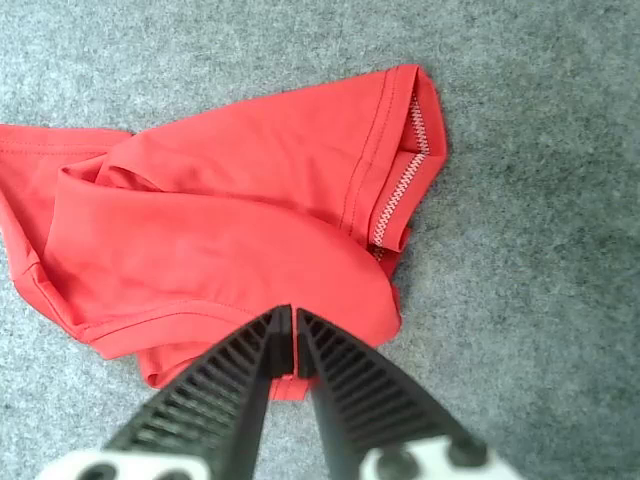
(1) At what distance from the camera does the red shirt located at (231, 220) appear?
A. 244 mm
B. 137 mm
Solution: A
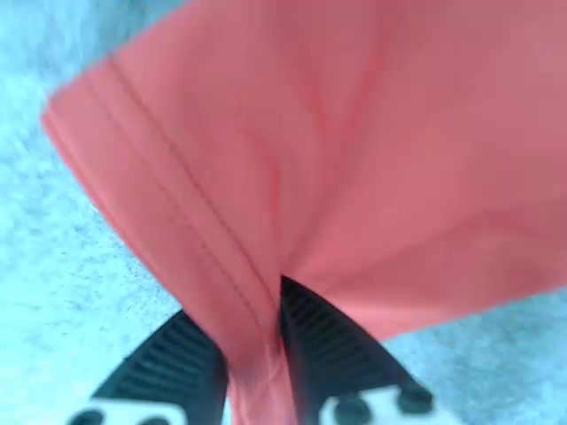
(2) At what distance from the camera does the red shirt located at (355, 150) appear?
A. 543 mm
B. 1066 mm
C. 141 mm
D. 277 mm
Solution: C
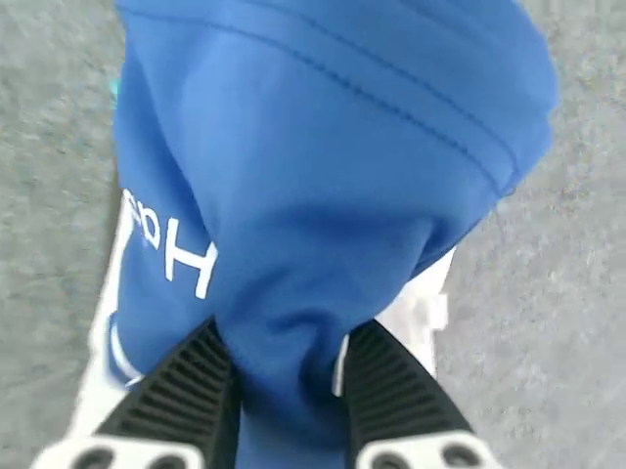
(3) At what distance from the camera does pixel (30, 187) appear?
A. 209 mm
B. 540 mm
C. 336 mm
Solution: A
